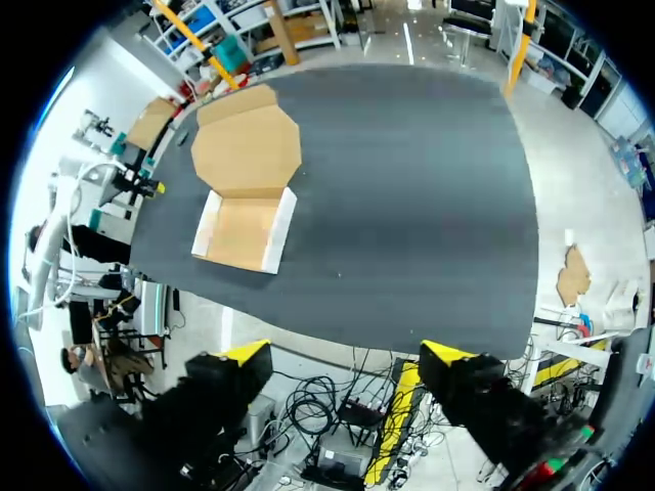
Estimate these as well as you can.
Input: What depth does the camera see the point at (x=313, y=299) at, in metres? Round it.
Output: 0.34
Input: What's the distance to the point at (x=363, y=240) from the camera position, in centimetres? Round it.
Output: 34
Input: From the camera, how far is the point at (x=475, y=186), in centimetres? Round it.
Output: 31
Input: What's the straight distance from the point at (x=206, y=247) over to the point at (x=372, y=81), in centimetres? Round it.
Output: 57
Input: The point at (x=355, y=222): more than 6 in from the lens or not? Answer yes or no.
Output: yes
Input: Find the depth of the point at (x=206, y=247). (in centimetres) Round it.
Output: 40
